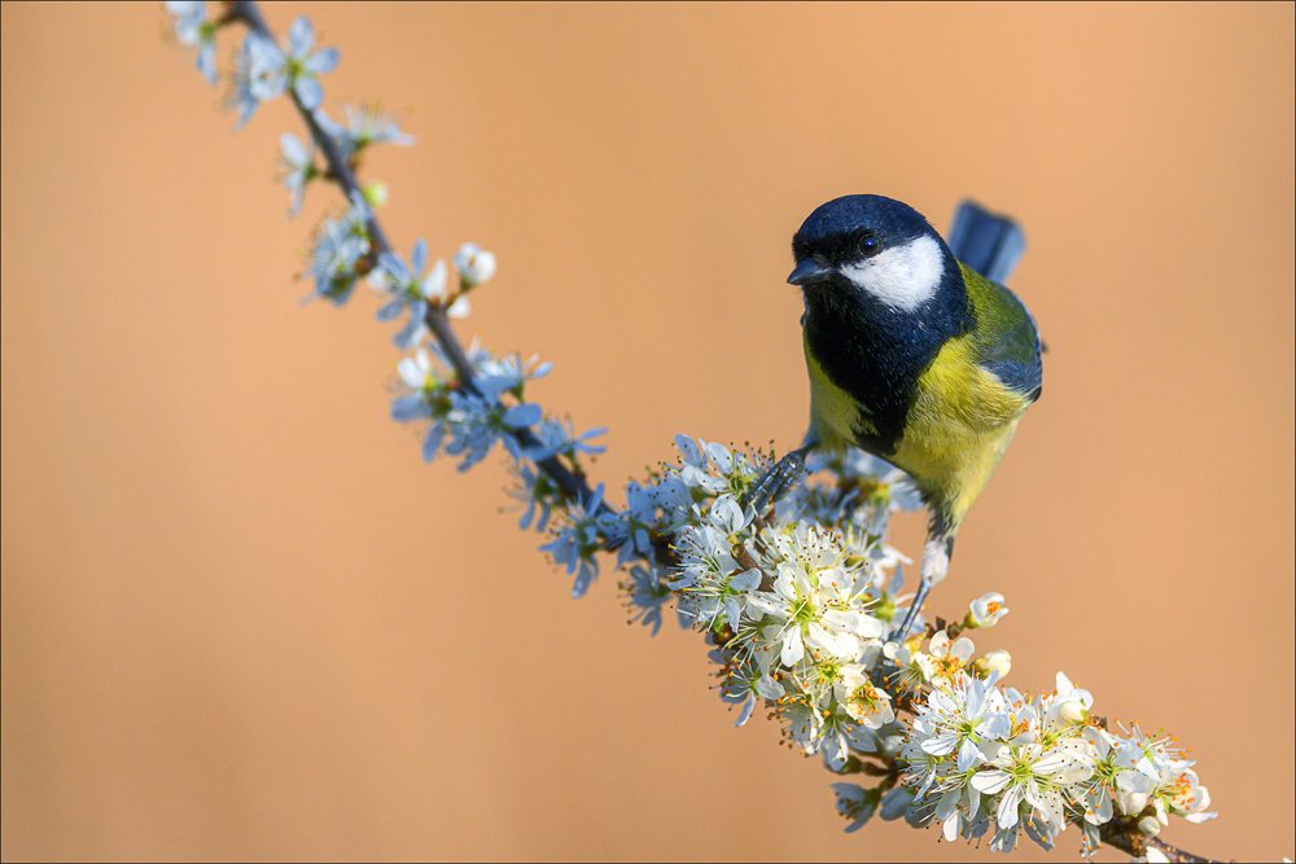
Lengthwise, the cluster of white flowers located at (1027, 770) comes in at around 0.059 meters.
Edge to edge, the bird located at (911, 354) spans 0.049 meters.
The bird located at (911, 354) and the cluster of white flowers located at (1027, 770) differ in depth, and the closer of them is the cluster of white flowers.
The distance from the cluster of white flowers located at (1027, 770) to the bird located at (911, 354) is 0.092 meters.
